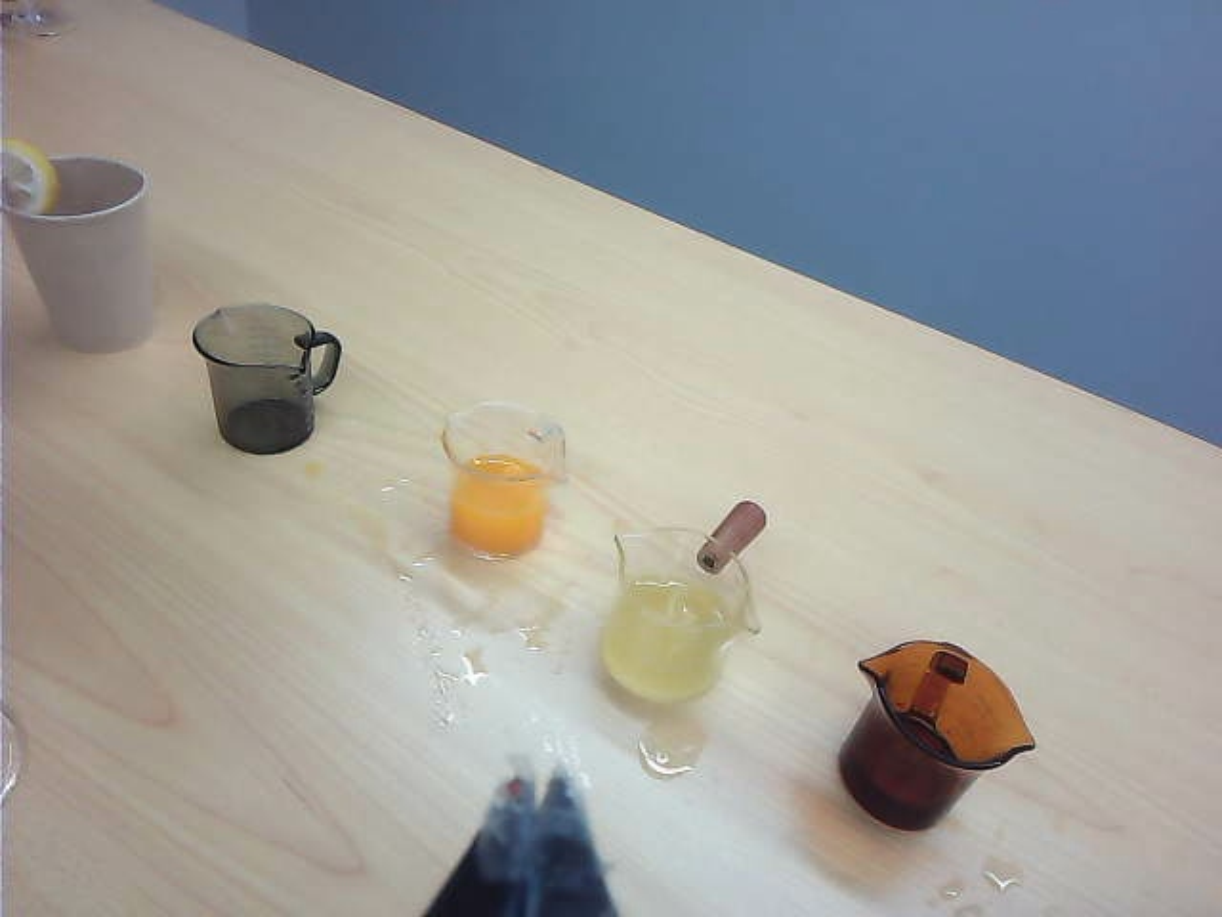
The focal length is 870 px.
- I need the width of the smoky cup located at (262, 381). (Unit: centimetres) Roughly is fine. Reply in plain English.
- Looks like 7 centimetres.
- I want to know how far the smoky cup located at (262, 381) is from the camera. (Unit: centimetres) Roughly is fine. Reply in plain English.
- I'd say 45 centimetres.
